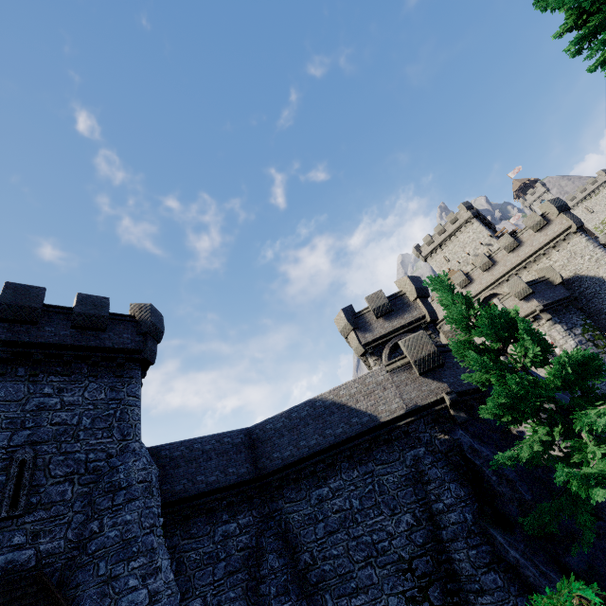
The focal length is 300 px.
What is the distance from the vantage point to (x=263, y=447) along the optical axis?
16250mm

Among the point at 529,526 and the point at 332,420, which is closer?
the point at 529,526

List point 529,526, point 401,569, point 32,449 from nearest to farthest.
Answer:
point 529,526
point 32,449
point 401,569

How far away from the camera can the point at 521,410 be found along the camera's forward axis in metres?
8.88

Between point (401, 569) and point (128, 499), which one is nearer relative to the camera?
point (128, 499)

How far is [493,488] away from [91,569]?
14.3 meters

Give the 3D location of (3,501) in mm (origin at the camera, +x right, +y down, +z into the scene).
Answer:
(-9481, 6276, 9586)

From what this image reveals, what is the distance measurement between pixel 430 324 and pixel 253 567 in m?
16.7

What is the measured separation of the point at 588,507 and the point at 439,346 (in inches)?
333

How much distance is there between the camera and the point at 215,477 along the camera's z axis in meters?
14.9

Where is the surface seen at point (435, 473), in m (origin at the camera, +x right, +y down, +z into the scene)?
(5.65, 7.31, 12.95)

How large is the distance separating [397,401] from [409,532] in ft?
17.2

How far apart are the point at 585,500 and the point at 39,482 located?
17.0 m

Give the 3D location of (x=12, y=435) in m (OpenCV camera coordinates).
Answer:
(-10.29, 4.68, 10.74)

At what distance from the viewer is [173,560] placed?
12.8 meters

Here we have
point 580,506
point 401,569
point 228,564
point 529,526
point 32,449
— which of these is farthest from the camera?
point 228,564

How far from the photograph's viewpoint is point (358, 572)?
41.9 feet

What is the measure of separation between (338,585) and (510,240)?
1351 inches

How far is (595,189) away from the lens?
246ft

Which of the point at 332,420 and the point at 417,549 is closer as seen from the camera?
the point at 417,549

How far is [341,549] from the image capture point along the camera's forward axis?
13.3m

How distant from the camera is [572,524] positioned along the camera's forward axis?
33.6 ft

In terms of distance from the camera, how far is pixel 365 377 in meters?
16.0
